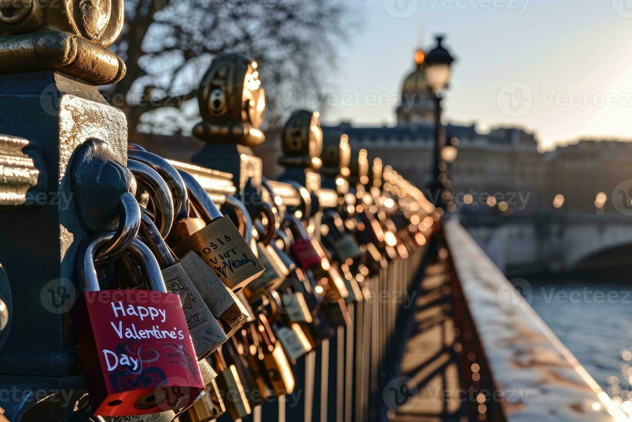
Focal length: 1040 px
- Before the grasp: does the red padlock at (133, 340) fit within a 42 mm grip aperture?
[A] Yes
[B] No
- [B]
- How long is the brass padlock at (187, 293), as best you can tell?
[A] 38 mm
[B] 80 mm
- [B]
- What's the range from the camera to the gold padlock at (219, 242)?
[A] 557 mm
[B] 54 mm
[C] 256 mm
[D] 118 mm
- [A]
